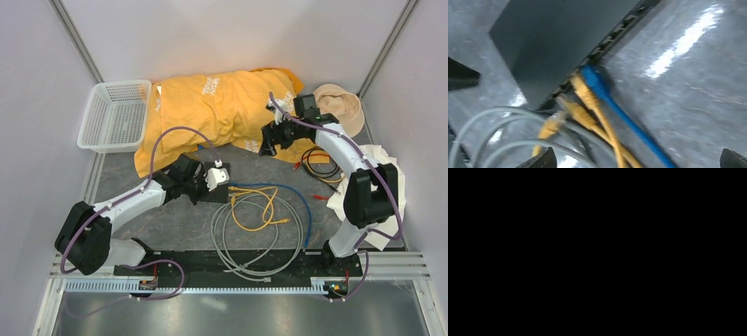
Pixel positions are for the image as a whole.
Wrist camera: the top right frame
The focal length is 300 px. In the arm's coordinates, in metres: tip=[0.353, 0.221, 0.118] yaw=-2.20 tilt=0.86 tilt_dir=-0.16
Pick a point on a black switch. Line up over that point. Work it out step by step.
Black switch: at (563, 4)
Spot straight below the gripper: (699, 128)
Offset right in the picture: about -0.115 m
Offset up in the picture: about 0.104 m
Picture right, in the arm's axes = (cos(yaw), sin(yaw)) = (cos(-2.20), sin(-2.20)) = (-0.589, -0.808)
Picture up, in the arm's axes = (-sin(yaw), cos(yaw)) = (0.808, -0.589)
Move = offset right * picture right + offset up * picture up = -0.115 * (-0.589, -0.808) + 0.104 * (0.808, -0.589) = (0.152, 0.032) m
Goal = tip + move = (0.353, 0.221) + (0.152, 0.032) = (0.505, 0.253) m
Distance to move = sqrt(0.152^2 + 0.032^2) = 0.155 m
Lined up before the move (within 0.02 m)? 0.155 >= 0.02, so no
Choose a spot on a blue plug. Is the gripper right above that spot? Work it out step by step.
Blue plug: at (591, 78)
Spot straight below the gripper: (699, 128)
Offset right in the picture: about -0.095 m
Offset up in the picture: about 0.041 m
Picture right, in the arm's axes = (cos(yaw), sin(yaw)) = (cos(-2.20), sin(-2.20)) = (-0.589, -0.808)
Picture up, in the arm's axes = (-sin(yaw), cos(yaw)) = (0.808, -0.589)
Move = offset right * picture right + offset up * picture up = -0.095 * (-0.589, -0.808) + 0.041 * (0.808, -0.589) = (0.089, 0.053) m
Goal = tip + move = (0.353, 0.221) + (0.089, 0.053) = (0.442, 0.274) m
Distance to move = sqrt(0.089^2 + 0.053^2) = 0.104 m
Lined up (within 0.02 m)? 0.104 >= 0.02, so no
